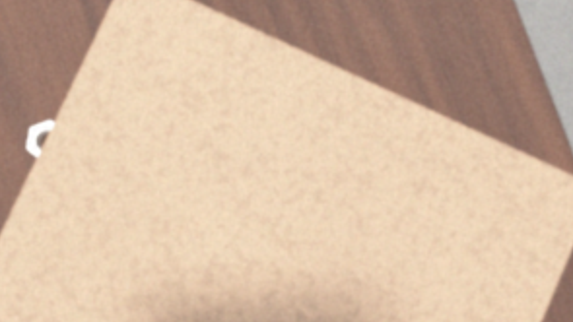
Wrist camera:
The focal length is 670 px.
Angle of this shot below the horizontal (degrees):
83
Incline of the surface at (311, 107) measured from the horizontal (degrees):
0
